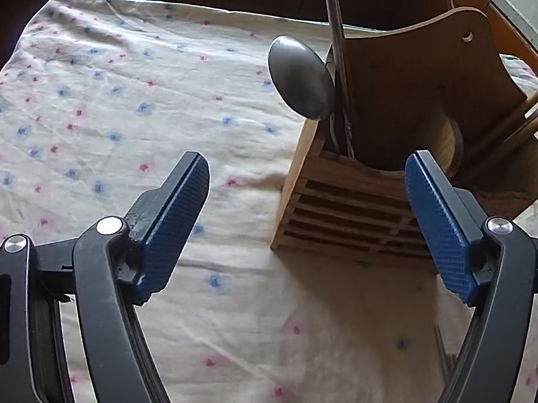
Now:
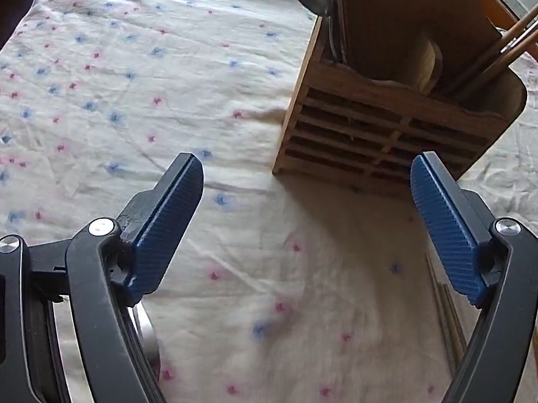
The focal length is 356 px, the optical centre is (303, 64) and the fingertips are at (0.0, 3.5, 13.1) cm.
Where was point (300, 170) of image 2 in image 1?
[300, 247]
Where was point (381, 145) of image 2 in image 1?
[389, 228]
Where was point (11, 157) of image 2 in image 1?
out of view
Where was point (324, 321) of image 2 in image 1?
[326, 402]
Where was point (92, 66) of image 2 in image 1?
[75, 126]
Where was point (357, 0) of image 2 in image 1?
[363, 65]
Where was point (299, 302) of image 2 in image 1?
[300, 385]
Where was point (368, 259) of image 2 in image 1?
[373, 336]
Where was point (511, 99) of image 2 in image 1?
[536, 175]
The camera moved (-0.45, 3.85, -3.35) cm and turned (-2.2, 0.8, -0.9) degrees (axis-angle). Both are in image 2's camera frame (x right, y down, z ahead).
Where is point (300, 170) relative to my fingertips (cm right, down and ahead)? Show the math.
Match in image 1: (300, 247)
Lens distortion: too large to triangulate
Estimated depth ≈ 26.4 cm
Right of the camera ≈ -0.2 cm
Down from the camera ≈ 8.1 cm
From the fingertips = (right, down, depth) − fingertips = (-0.2, 8.1, 26.4) − (0.0, 3.5, 13.1) = (-0.2, 4.6, 13.3) cm
Would closing now pinch that exact spot? no
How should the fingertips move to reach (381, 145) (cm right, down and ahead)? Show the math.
Match in image 1: (389, 228)
Lens distortion: too large to triangulate
Estimated depth ≈ 23.5 cm
Right of the camera ≈ 5.4 cm
Down from the camera ≈ 5.6 cm
From the fingertips = (right, down, depth) − fingertips = (5.4, 5.6, 23.5) − (0.0, 3.5, 13.1) = (5.4, 2.1, 10.4) cm
Would closing now pinch that exact spot? no
